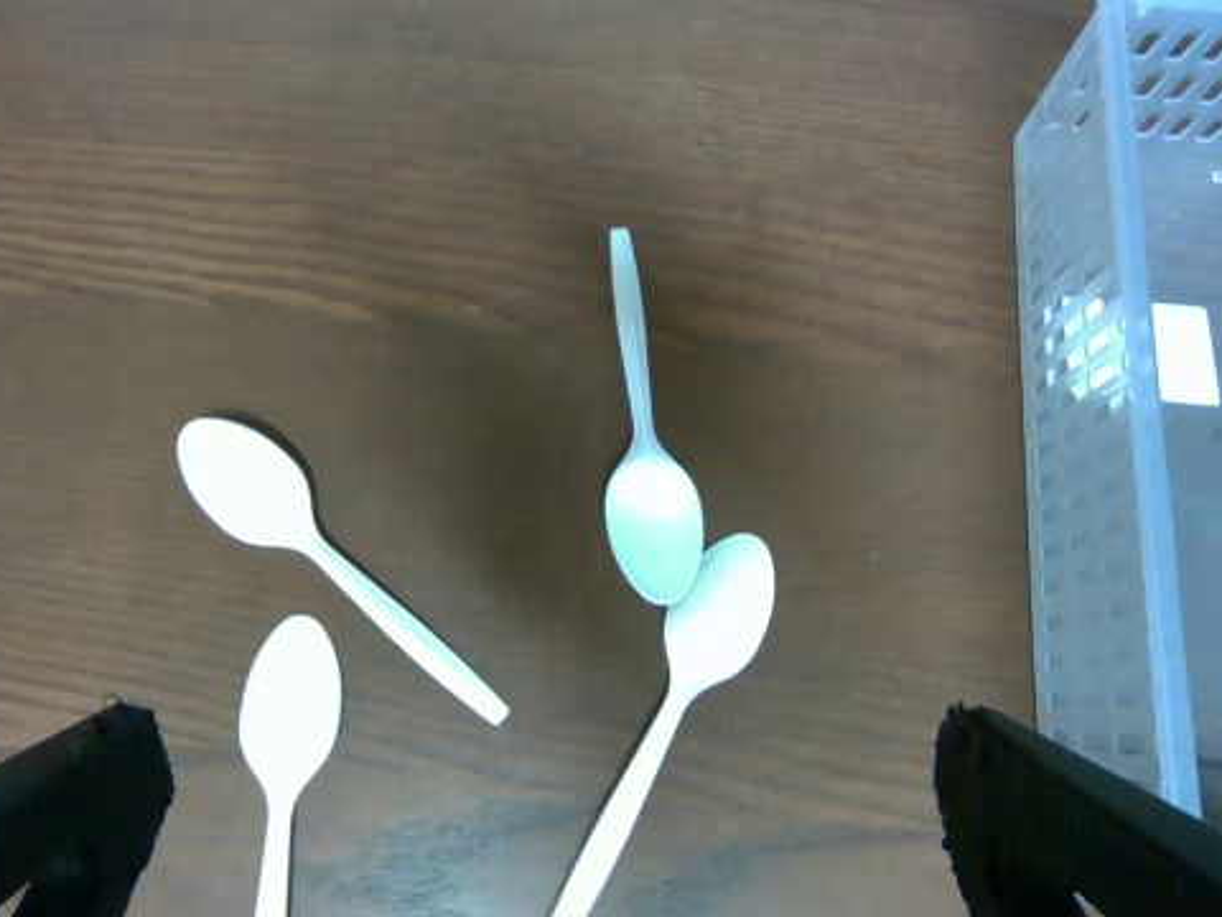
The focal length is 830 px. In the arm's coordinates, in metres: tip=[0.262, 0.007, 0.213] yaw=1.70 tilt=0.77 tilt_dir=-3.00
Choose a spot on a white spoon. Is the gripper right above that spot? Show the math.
White spoon: at (650, 500)
Going straight down, the gripper lands at: (543, 737)
Error right in the picture ~ 0.040 m
Error up in the picture ~ 0.087 m
Picture right, in the arm's axes = (cos(yaw), sin(yaw)) = (cos(1.70), sin(1.70)) = (-0.129, 0.992)
Picture up, in the arm's axes = (-sin(yaw), cos(yaw)) = (-0.992, -0.129)
Move = error right * picture right + error up * picture up = 0.040 * (-0.129, 0.992) + 0.087 * (-0.992, -0.129) = (-0.091, 0.028) m
Goal = tip + move = (0.262, 0.007) + (-0.091, 0.028) = (0.171, 0.035) m
Distance to move = sqrt((-0.091)**2 + 0.028**2) = 0.095 m
Lined up (within 0.02 m)? 0.095 >= 0.02, so no
